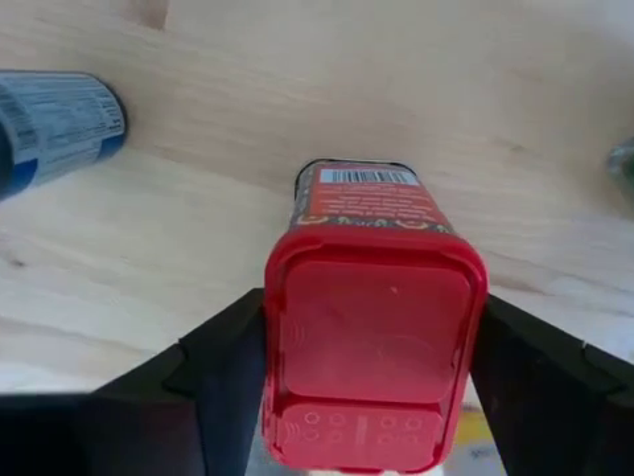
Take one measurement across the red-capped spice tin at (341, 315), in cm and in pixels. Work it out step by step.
True span: about 4.5 cm
Edge pixels: (265, 312), (476, 321)
Span in pixels = sqrt((476 - 265)^2 + (321 - 312)^2) = 211 px
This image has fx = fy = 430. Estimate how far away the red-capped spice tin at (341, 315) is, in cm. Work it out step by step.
Distance = focal length * true span / span in pixels = 430 * 4.5 / 211 = 9.2 cm
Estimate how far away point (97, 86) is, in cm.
15.4
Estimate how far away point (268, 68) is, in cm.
16.3
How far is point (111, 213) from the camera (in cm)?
18.2
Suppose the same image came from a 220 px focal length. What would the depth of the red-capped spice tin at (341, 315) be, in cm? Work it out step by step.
Distance = focal length * true span / span in pixels = 220 * 4.5 / 211 = 4.7 cm
